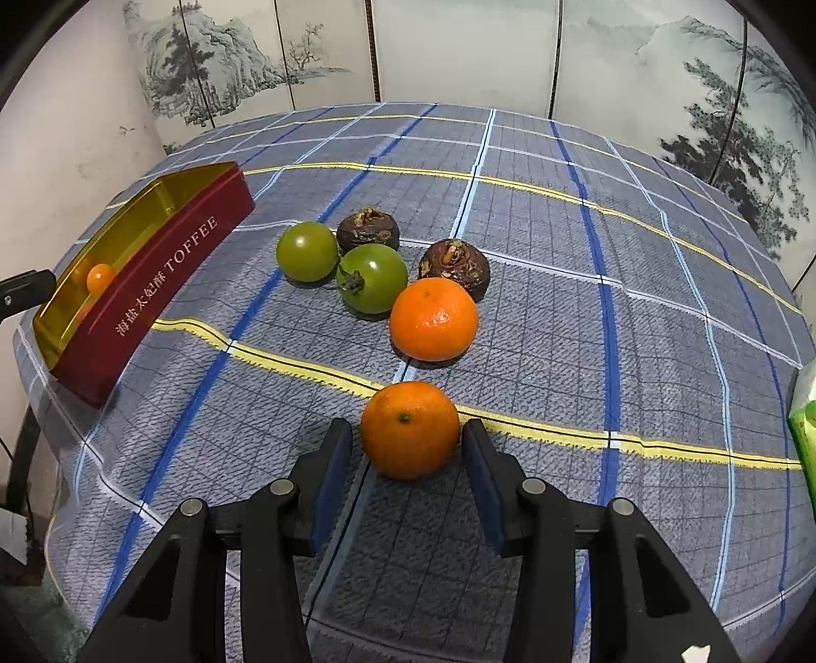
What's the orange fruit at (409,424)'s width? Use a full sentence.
Width-wise, the orange fruit at (409,424) comes in at 3.6 cm.
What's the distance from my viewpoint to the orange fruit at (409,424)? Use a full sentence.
Judging by eye, the orange fruit at (409,424) is 10.5 cm from the camera.
